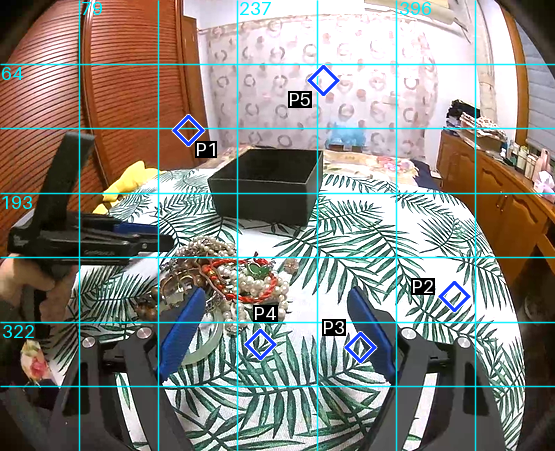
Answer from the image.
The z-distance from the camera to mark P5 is 158.7 cm.
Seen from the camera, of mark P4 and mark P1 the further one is mark P1.
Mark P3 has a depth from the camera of 13.4 cm.
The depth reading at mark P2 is 14.8 cm.
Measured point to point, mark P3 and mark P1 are 149.9 cm apart.
